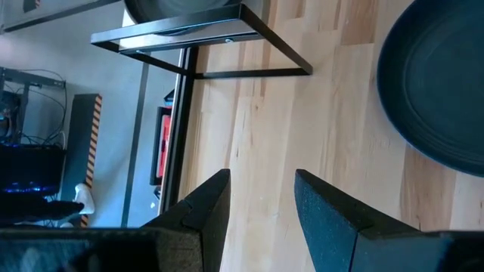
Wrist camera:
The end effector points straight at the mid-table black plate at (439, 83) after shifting 18.7 cm to the right and 2.4 cm up.
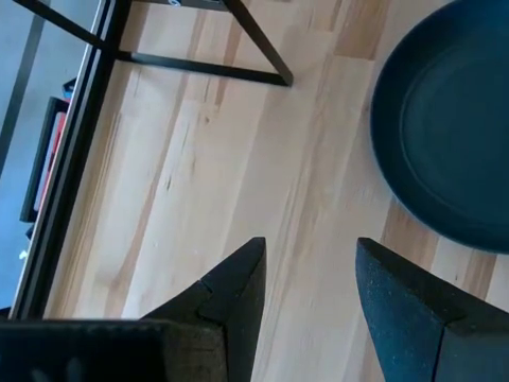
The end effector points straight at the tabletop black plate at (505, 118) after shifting 16.3 cm to the right and 2.0 cm up.
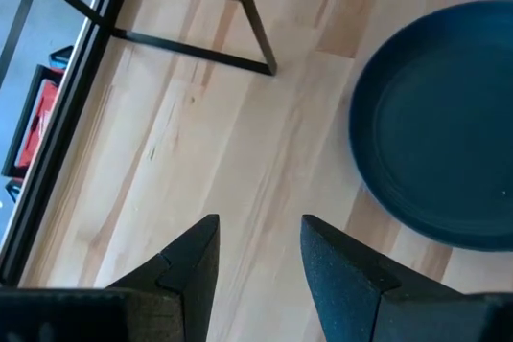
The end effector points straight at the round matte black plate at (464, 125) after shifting 18.5 cm to the right and 0.6 cm up.
